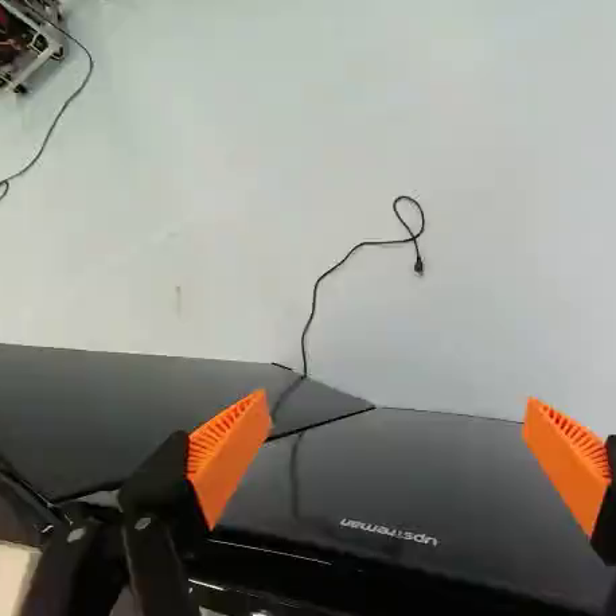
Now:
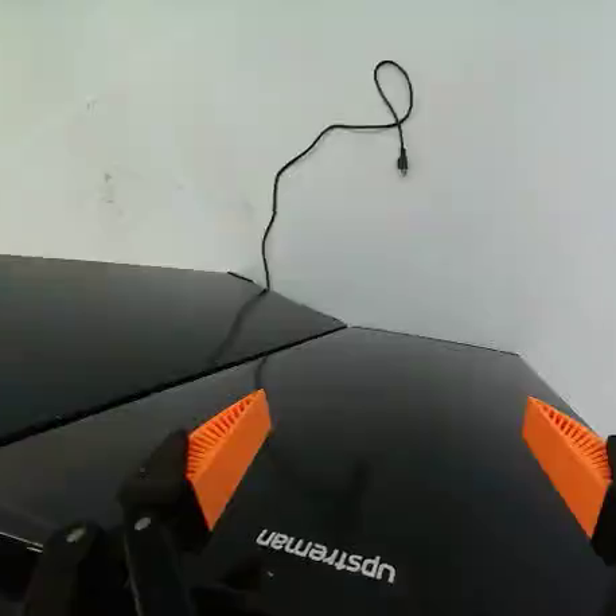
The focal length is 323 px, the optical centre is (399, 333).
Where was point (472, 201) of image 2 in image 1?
[480, 293]
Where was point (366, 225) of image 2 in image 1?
[390, 318]
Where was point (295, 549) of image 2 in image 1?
[363, 529]
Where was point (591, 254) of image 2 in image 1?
[592, 332]
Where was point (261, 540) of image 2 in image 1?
[340, 523]
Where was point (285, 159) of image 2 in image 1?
[323, 271]
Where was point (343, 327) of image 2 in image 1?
[373, 408]
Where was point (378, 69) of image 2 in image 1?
[396, 202]
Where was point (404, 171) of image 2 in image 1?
[420, 273]
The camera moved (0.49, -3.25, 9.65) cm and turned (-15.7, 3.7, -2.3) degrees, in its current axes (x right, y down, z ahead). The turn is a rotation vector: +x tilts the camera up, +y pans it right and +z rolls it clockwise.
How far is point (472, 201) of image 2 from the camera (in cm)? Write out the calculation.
In image 1: (480, 293)
Lens distortion: small
Corrected for the turn = (480, 293) rotated by (15.7, -3.7, 2.3) degrees = (467, 202)
Disparity in x = 467 - 472 = -5 px, too small to triangulate
Depth ≈ 85.0 cm
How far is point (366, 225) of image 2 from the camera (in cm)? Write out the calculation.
In image 1: (390, 318)
Lens distortion: small
Corrected for the turn = (390, 318) rotated by (15.7, -3.7, 2.3) degrees = (370, 225)
Disparity in x = 370 - 366 = 4 px, too small to triangulate
Depth ≈ 90.3 cm
